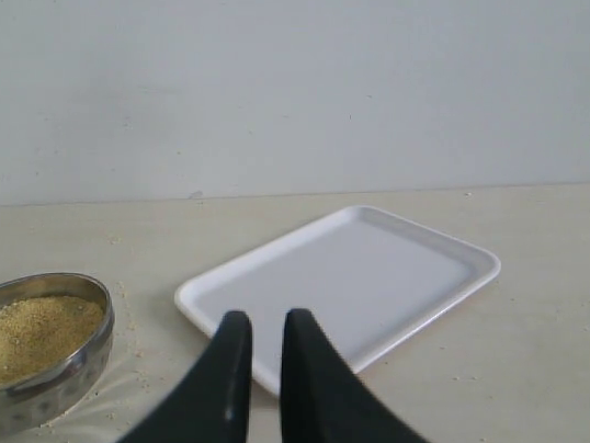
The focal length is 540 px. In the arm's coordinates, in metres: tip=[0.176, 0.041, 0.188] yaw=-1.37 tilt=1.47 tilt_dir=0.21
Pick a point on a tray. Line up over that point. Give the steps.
Tray: at (361, 272)
Where the gripper would land: below the image
Error right in the image ≈ 0.066 m
Error up in the image ≈ 0.343 m
Image right, in the arm's axes = (cos(yaw), sin(yaw)) = (cos(-1.37), sin(-1.37)) = (0.199, -0.980)
Image up, in the arm's axes = (-sin(yaw), cos(yaw)) = (0.980, 0.199)
Move = error right · image right + error up · image up = 0.066 · (0.199, -0.980) + 0.343 · (0.980, 0.199) = (0.349, 0.004) m
New position = tip + move = (0.176, 0.041) + (0.349, 0.004) = (0.525, 0.045) m
Distance to move = √(0.349² + 0.004²) = 0.349 m
Lined up to begin with (within 0.02 m)? 0.349 ≥ 0.02, so no
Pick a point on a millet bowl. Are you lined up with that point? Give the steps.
Millet bowl: at (55, 385)
Where the gripper would land: below the image
Error right in the image ≈ -0.159 m
Error up in the image ≈ 0.173 m
Image right, in the arm's axes = (cos(yaw), sin(yaw)) = (cos(-1.37), sin(-1.37)) = (0.199, -0.980)
Image up, in the arm's axes = (-sin(yaw), cos(yaw)) = (0.980, 0.199)
Move = error right · image right + error up · image up = -0.159 · (0.199, -0.980) + 0.173 · (0.980, 0.199) = (0.138, 0.190) m
New position = tip + move = (0.176, 0.041) + (0.138, 0.190) = (0.314, 0.231) m
Distance to move = √(0.138² + 0.190²) = 0.235 m
Lined up (within 0.02 m)? 0.235 ≥ 0.02, so no
